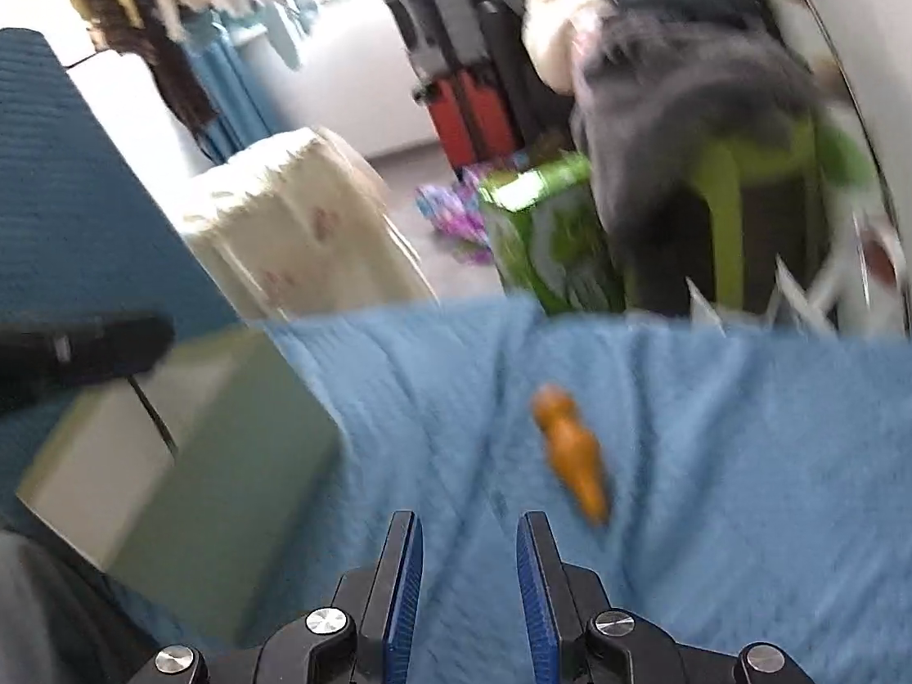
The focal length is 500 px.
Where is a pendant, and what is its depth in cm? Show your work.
Position in the image: (569, 453)
Endpoints: (551, 469), (599, 441)
Span in the image = sqrt((599 - 551)^2 + (469 - 441)^2) = 56 px
Actual span: about 3.0 cm
Distance from the camera = focal length * actual span / span in the image = 500 * 3.0 / 56 = 26.8 cm
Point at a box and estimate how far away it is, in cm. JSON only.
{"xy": [197, 457], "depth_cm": 24.7}
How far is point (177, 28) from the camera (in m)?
0.896
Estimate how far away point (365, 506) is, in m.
0.311
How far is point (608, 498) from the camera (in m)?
0.258
